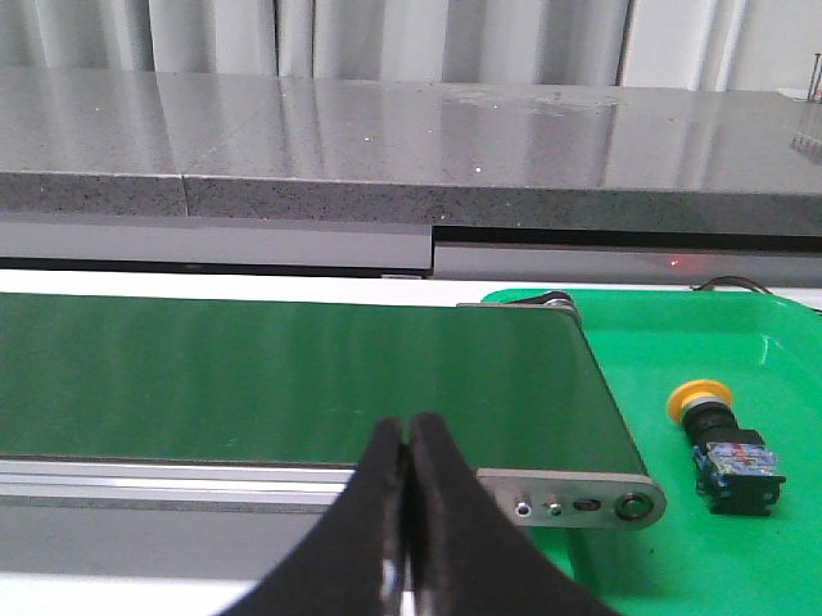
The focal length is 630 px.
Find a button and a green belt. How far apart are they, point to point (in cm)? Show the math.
Button: at (722, 440), depth ≈ 34.7 cm
Green belt: at (297, 377), depth ≈ 32.8 cm
Offset in the image plane ≈ 23.1 cm
Depth offset = 34.7 − 32.8 = 1.9 cm
Total distance = √(offset in the image plane² + depth offset²) = √(23.1² + 1.9²) = 23.2 cm
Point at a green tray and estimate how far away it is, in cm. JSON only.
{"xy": [719, 348], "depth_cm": 49.8}
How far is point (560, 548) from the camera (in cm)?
28.9
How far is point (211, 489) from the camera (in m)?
0.272
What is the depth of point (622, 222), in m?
0.574
